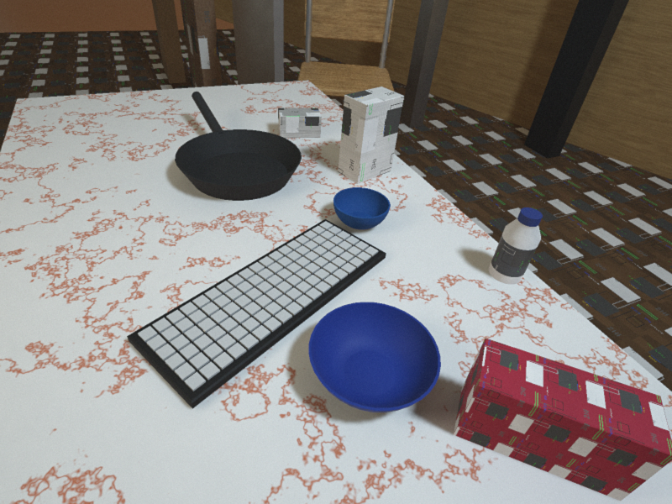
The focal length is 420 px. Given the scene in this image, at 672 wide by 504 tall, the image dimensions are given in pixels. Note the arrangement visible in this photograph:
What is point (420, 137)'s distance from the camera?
2.64 m

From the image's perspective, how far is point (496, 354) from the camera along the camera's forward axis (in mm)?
418

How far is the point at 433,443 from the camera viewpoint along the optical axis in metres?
0.44

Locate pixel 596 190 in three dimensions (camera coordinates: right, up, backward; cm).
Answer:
(141.4, 33.5, -226.6)

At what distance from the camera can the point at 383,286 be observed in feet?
2.04

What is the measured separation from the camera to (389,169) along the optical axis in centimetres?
89.4

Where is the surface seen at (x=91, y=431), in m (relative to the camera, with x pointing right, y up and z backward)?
(-0.247, -0.181, -0.422)

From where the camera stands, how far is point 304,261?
0.62m

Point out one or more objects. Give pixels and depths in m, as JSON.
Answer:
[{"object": "bowl", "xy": [361, 207], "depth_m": 0.764}, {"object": "keyboard", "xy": [252, 309], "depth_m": 0.543}, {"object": "pan", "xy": [236, 160], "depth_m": 0.879}, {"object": "box", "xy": [564, 420], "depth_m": 0.373}]

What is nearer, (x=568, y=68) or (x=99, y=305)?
(x=99, y=305)

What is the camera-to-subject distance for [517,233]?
1.960 ft

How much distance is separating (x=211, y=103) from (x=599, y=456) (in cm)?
110.9

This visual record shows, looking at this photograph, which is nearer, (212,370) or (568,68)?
(212,370)

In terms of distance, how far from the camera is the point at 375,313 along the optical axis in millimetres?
529

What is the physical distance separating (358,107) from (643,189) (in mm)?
2271

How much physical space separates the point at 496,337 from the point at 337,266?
242mm

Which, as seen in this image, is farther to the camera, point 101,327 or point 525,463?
point 101,327

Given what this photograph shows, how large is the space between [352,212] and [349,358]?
0.32 meters
